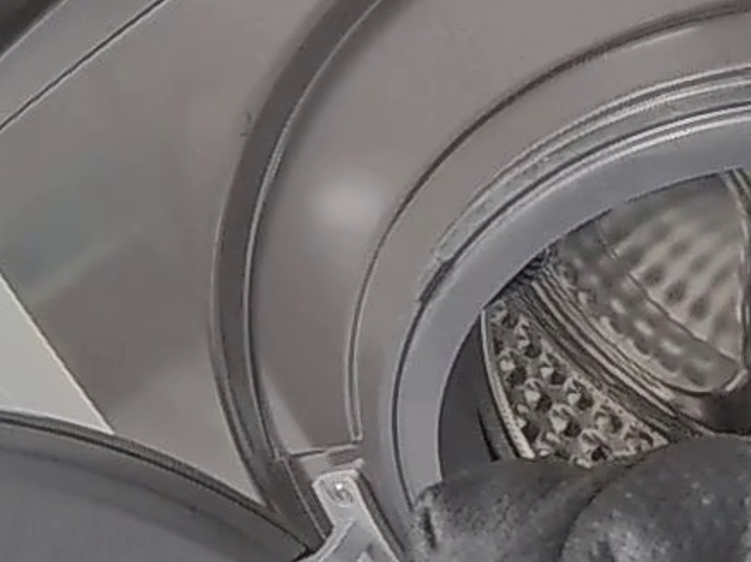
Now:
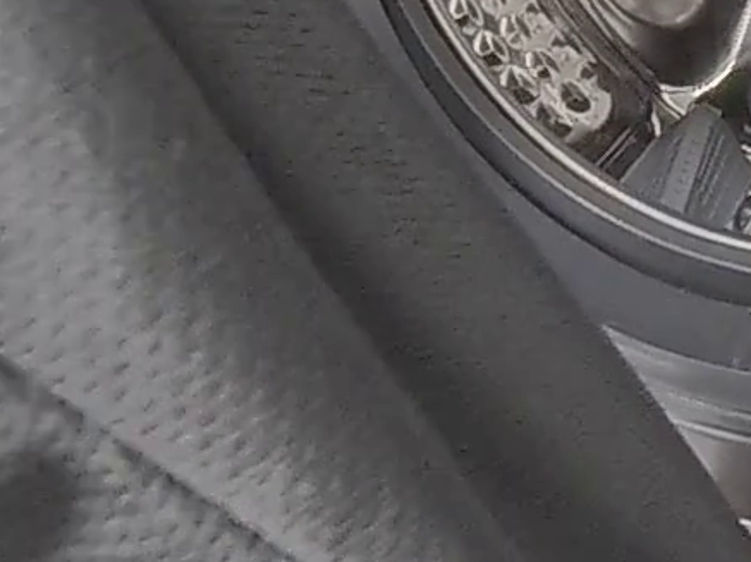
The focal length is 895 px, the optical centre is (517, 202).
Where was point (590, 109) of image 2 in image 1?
hidden
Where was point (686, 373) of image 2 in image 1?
out of view
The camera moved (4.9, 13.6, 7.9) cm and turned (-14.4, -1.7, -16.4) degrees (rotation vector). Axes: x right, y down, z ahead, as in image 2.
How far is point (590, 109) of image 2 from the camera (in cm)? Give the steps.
Match in image 1: hidden, so can't triangulate
Depth by eye ≈ 57.9 cm
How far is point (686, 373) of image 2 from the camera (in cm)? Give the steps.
Match in image 1: out of view, so can't triangulate
Depth by eye ≈ 30.2 cm
